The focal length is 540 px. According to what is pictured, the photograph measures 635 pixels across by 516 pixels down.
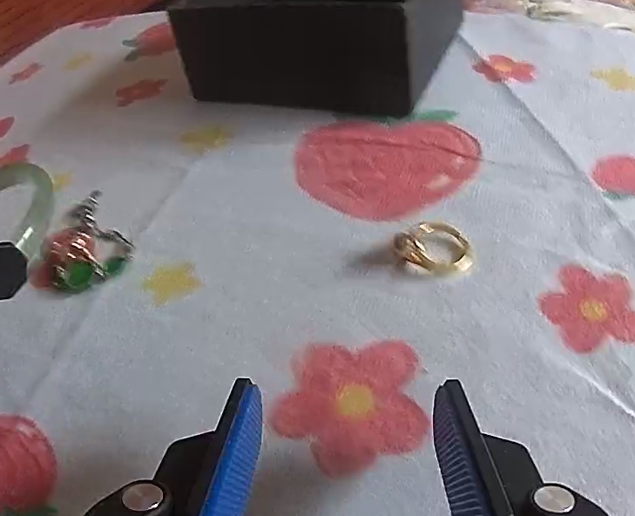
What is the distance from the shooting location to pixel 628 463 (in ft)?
0.387

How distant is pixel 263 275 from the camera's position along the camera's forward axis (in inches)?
7.36

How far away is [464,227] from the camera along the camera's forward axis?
0.618ft

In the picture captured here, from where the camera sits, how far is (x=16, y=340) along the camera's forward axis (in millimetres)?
183

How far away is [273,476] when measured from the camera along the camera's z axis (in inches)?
5.30

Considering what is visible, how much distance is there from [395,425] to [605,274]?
8.9 centimetres

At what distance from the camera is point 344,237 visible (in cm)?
19.4

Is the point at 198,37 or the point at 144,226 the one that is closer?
the point at 144,226

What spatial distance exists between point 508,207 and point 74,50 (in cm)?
39.5

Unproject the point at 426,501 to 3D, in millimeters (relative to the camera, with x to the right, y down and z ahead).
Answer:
(27, 61, 123)

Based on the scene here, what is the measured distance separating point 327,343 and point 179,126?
16.4 centimetres

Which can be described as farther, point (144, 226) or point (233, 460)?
point (144, 226)

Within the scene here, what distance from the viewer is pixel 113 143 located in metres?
0.274

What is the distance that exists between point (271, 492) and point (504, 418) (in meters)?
0.066

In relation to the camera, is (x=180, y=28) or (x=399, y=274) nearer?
(x=399, y=274)

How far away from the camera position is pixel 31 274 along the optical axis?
0.683 feet

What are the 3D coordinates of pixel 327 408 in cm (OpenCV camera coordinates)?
(0.2, 4.2, 14.7)

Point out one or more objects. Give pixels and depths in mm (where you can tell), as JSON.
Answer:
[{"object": "strawberry-and-flower printed white bedspread", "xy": [612, 374], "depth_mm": 138}, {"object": "gold ring", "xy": [431, 247]}, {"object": "bangle", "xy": [20, 191]}]
